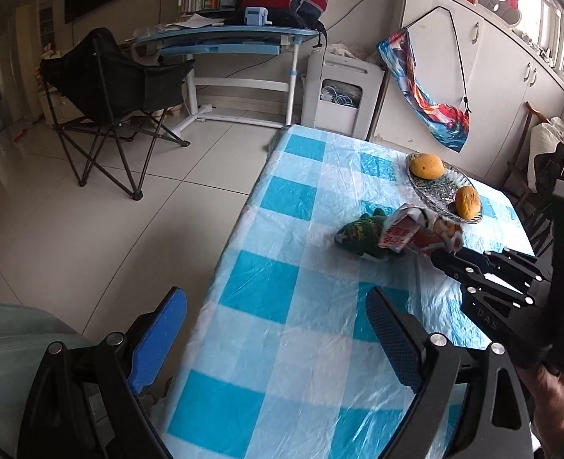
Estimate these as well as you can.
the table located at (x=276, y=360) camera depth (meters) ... 0.156
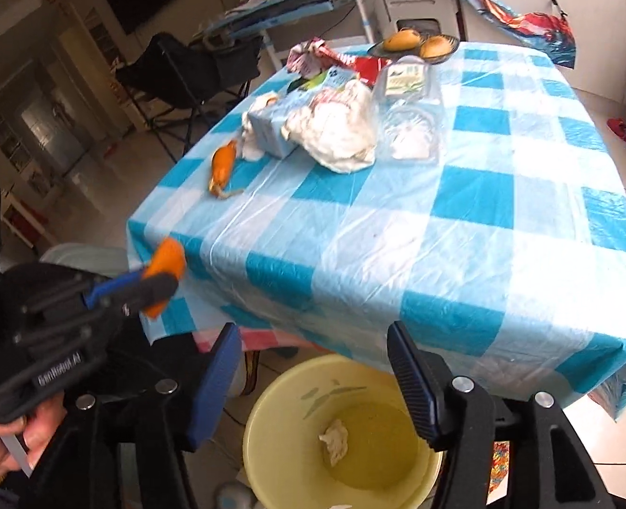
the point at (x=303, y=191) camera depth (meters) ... 0.230
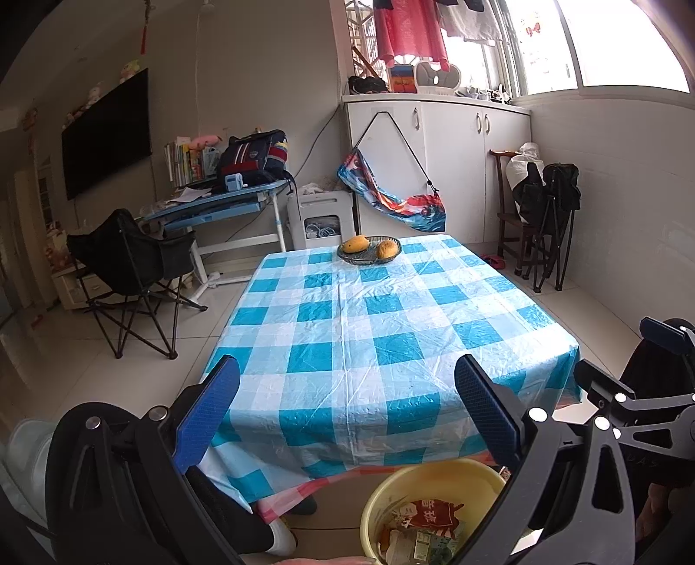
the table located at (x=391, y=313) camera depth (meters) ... 0.394
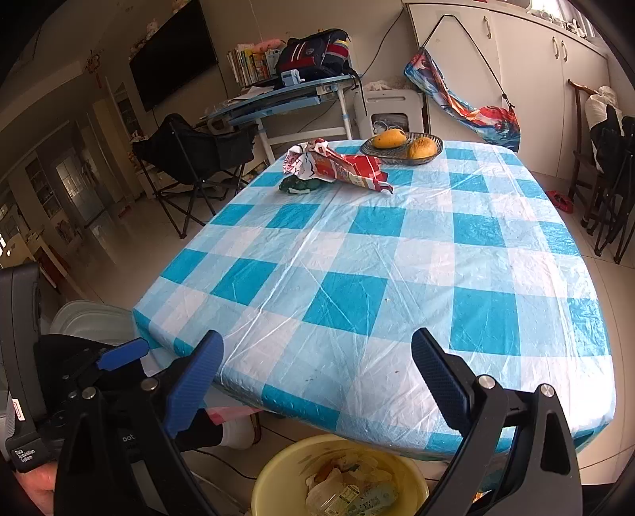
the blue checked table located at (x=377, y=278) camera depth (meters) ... 0.198
